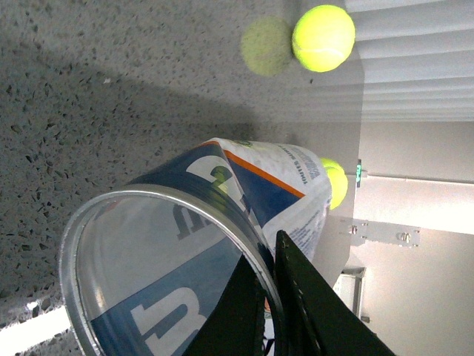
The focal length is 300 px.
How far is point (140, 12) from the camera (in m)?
0.143
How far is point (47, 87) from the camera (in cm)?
10.8
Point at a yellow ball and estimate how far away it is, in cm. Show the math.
Position in the image: (324, 31)
Endpoints: (292, 38), (354, 38)
Size in the image = 354 - 292 = 62 px
True size ~ 6.4 cm
Depth = focal length * true size / size in the image = 300 * 6.4 / 62 = 31.0 cm
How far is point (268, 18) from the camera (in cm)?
27.8
